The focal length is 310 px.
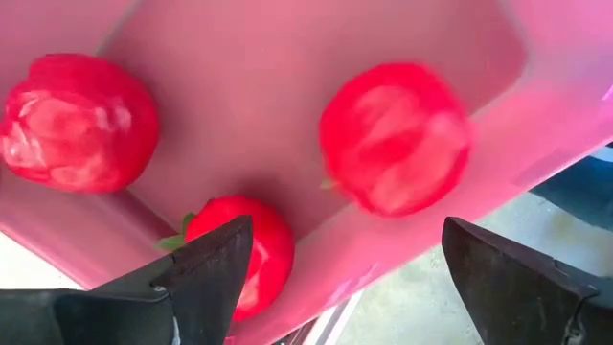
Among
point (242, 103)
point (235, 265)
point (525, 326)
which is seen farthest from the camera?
point (242, 103)

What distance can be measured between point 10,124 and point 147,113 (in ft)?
0.187

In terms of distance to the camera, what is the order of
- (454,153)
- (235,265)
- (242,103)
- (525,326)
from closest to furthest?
(525,326) → (235,265) → (454,153) → (242,103)

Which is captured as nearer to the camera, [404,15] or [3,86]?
[404,15]

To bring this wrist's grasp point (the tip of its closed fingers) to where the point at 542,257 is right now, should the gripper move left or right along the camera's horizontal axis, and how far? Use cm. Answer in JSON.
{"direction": "right", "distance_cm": 4.7}

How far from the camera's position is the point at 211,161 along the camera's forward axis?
204mm

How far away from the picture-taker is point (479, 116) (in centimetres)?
18.0

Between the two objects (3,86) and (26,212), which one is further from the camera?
(3,86)

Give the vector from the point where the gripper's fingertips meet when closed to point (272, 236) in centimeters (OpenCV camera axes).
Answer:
(-3.2, 1.6, 7.2)

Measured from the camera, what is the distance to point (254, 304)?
17.8 centimetres

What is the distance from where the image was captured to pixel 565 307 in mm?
61

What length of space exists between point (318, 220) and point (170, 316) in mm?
155

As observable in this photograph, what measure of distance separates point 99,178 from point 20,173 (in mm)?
33

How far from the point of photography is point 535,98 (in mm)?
168

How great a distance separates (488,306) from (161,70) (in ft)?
0.635

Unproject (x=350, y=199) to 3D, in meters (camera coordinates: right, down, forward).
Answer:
(0.027, 0.016, 0.207)

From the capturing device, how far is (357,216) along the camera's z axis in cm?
20.9

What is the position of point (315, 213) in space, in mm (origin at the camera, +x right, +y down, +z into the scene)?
(4, 26, 214)

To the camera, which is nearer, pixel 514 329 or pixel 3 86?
pixel 514 329

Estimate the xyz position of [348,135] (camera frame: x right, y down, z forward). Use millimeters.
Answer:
(18, -19, 145)

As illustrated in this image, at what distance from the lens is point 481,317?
8.6 centimetres

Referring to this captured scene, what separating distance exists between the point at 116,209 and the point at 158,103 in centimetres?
7.7

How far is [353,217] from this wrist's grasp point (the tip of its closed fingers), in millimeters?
103

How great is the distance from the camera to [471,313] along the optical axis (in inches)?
3.54

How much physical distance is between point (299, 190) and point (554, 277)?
15.6cm

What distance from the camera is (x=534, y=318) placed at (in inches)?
2.68

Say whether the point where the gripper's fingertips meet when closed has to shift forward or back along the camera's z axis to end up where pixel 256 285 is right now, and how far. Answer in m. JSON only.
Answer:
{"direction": "forward", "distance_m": 0.065}
